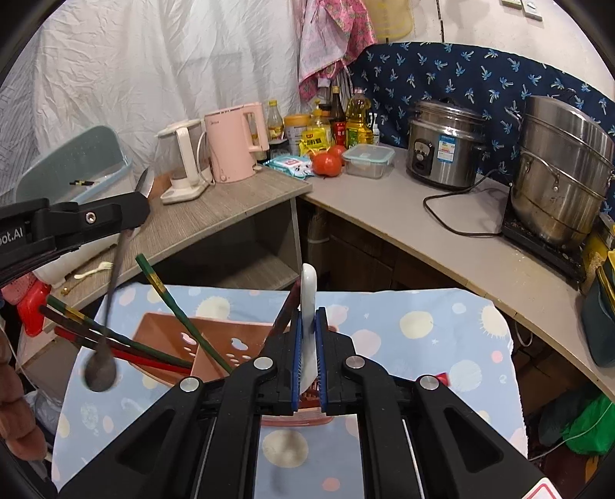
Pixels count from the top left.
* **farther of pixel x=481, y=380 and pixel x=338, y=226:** Pixel x=338, y=226
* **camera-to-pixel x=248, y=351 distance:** 22.0 cm
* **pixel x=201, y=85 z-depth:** 60.4 cm
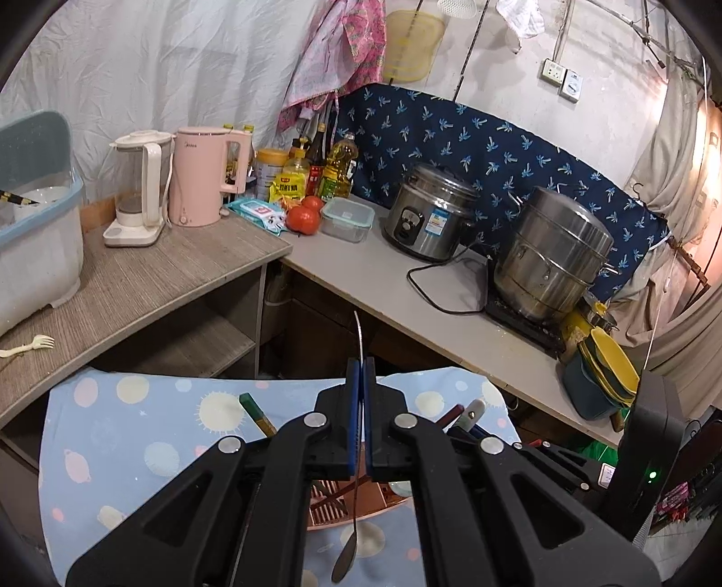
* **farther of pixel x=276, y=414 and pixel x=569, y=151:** Pixel x=569, y=151
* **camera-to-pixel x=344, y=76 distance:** 82.9 cm
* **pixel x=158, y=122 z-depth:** 46.2 cm
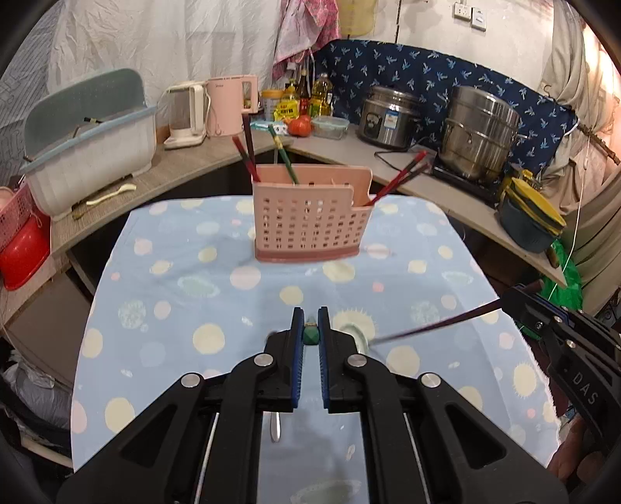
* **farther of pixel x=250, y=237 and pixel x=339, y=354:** Pixel x=250, y=237
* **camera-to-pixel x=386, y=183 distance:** 65.4 cm
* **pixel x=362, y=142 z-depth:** 92.8 cm
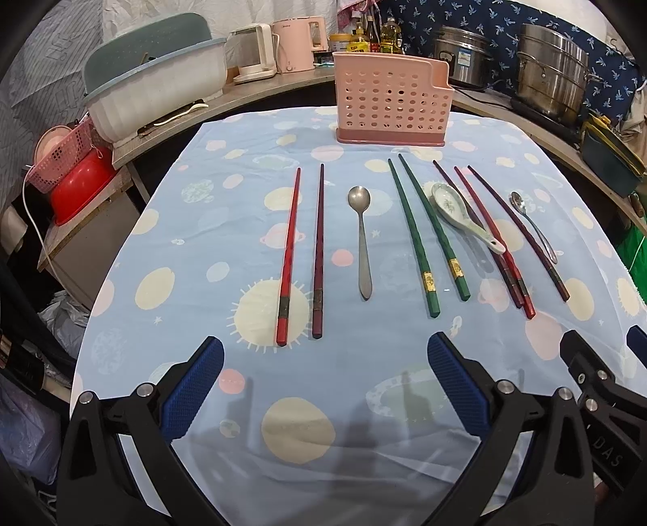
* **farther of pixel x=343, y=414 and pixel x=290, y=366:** Pixel x=290, y=366
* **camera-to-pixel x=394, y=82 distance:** 27.1 cm
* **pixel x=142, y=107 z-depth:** 38.6 cm
